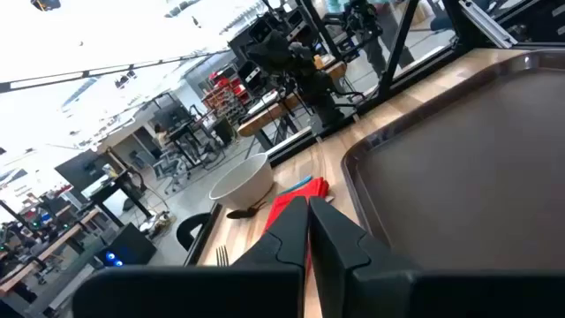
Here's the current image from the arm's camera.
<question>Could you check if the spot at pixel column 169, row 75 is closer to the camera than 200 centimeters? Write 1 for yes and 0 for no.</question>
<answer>0</answer>
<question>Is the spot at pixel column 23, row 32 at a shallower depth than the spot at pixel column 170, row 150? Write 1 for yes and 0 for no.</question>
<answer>1</answer>
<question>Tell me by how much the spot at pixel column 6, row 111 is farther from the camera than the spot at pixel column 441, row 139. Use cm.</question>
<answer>360</answer>
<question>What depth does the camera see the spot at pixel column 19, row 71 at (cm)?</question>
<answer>407</answer>
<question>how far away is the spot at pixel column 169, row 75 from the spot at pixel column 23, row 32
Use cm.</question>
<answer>208</answer>
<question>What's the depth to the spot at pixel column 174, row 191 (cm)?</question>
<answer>575</answer>
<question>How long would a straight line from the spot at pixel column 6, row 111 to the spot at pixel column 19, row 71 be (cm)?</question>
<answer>60</answer>
